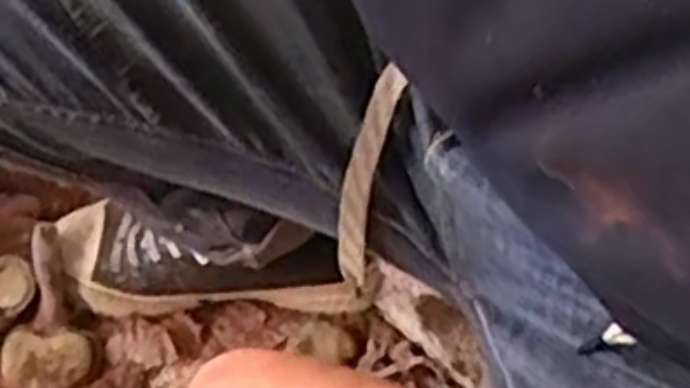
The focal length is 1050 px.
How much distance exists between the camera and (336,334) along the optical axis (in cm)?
69.5

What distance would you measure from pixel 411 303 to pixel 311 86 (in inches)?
9.48

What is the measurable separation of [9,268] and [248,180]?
0.308m

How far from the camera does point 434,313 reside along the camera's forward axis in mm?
663

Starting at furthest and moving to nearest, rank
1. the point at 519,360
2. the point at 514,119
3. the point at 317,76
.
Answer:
the point at 317,76 > the point at 519,360 > the point at 514,119

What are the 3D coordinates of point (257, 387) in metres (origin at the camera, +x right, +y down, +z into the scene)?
(-0.021, 0.045, 0.247)

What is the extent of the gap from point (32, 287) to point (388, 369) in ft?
0.791

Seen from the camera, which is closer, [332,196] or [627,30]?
[627,30]

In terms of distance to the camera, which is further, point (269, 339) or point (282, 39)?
point (269, 339)

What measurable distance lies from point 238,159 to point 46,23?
0.097m

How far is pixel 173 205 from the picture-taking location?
57.3 cm

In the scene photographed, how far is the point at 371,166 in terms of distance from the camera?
1.364 ft

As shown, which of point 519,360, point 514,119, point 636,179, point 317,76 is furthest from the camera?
point 317,76

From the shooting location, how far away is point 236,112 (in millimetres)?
432

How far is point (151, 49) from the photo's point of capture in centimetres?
42.0

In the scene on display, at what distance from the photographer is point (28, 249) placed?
729 mm

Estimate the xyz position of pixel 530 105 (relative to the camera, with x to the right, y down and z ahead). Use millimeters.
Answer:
(46, -22, 260)

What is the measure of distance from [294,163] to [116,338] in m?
0.311

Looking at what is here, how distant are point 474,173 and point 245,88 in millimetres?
115

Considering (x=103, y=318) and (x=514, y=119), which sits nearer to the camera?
(x=514, y=119)

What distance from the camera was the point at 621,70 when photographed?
9.32 inches

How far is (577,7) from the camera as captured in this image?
0.241 meters

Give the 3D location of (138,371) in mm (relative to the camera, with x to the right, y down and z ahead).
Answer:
(-136, 117, 691)
